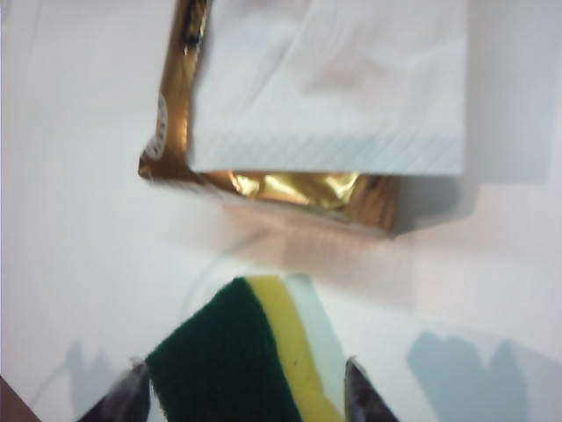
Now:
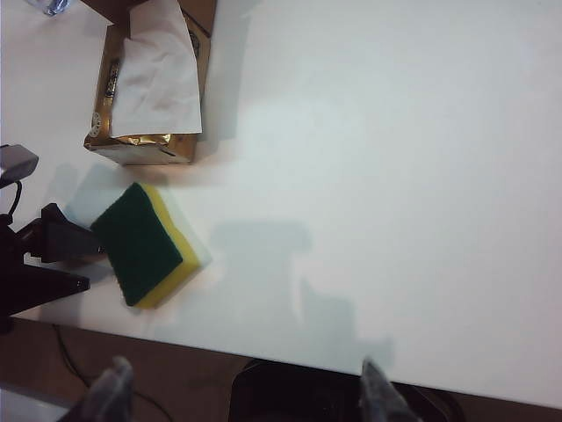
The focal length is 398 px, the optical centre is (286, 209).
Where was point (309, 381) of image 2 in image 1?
out of view
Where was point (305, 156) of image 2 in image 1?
out of view
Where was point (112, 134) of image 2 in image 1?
[195, 162]
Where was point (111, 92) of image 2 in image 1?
[198, 38]
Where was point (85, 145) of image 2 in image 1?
[141, 172]
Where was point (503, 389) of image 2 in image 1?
out of view
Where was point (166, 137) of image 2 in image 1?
[342, 185]
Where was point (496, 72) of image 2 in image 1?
out of view
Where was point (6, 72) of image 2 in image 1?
[73, 19]
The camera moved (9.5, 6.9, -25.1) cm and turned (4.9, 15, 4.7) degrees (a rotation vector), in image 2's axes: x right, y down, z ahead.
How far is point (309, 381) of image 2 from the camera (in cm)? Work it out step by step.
Match in image 1: out of view, so can't triangulate
Estimated depth ~ 95.5 cm
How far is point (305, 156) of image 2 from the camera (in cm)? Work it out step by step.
Match in image 1: out of view, so can't triangulate
Estimated depth ~ 35.8 cm
